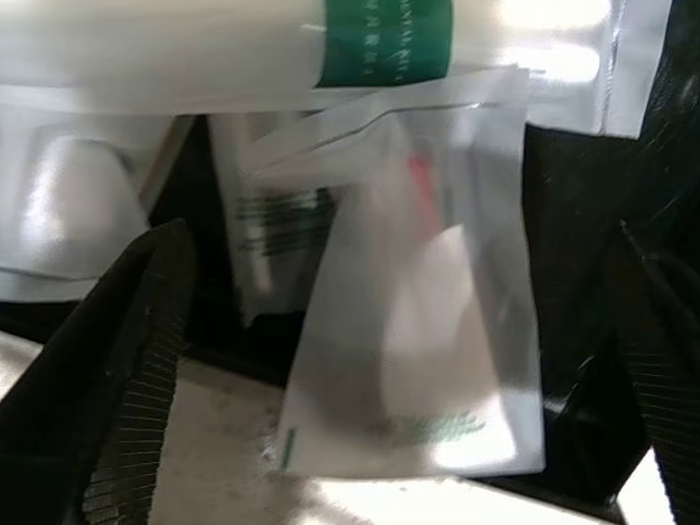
Work out how far the plain flat pouch seen at (x=16, y=200) is from the long green-banded packet seen at (x=190, y=26).
Options: 4.1 cm | 6.3 cm
6.3 cm
If I'm looking through this camera, how far away is the long green-banded packet seen at (x=190, y=26)?
Options: 7.7 cm | 2.5 cm | 4.4 cm | 13.7 cm
13.7 cm
nearer the camera? the point at (x=16, y=24) or the plain flat pouch seen at (x=16, y=200)
Options: the point at (x=16, y=24) | the plain flat pouch seen at (x=16, y=200)
the point at (x=16, y=24)
